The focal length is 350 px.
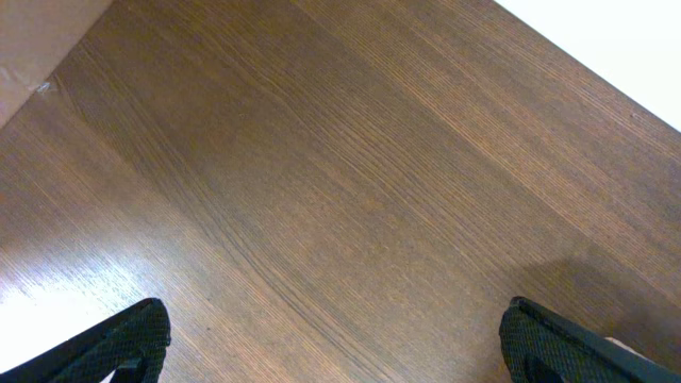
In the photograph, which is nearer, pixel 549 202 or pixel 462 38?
pixel 549 202

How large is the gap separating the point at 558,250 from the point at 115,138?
0.528 m

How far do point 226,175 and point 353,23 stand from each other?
0.234 meters

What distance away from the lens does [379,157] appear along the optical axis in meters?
0.391

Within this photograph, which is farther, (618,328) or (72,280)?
(72,280)

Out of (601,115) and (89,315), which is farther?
(89,315)

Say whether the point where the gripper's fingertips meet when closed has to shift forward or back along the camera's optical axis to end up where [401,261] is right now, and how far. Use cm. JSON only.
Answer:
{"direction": "forward", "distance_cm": 28.3}

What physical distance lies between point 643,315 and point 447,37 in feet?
1.189

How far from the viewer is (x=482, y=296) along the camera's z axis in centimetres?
36.7

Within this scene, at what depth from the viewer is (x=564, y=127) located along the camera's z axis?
1.237 feet

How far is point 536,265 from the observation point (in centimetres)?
36.6

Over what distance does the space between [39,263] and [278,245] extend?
29.5 cm

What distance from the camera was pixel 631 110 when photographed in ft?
1.223

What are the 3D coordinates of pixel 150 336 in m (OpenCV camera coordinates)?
(-0.048, 0.036, 0.086)

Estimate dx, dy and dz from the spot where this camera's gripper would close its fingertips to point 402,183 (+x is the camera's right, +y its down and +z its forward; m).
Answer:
(0.067, -0.044, 0.291)

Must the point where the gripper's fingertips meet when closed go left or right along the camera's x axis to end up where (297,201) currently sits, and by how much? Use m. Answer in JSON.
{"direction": "left", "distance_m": 0.051}

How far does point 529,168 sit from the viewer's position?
1.234 feet

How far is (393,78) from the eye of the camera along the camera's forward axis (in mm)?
399

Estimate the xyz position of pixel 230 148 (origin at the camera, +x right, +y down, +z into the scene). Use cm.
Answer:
(-13.3, -5.2, 40.7)

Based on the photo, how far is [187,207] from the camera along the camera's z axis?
0.404 m

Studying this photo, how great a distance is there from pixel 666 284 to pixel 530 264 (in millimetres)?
136

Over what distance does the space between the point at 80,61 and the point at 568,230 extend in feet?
2.023

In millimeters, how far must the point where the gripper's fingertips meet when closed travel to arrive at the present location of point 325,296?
297

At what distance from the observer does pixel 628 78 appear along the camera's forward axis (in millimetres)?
374

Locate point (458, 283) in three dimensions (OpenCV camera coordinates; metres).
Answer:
(0.123, 0.097, 0.371)
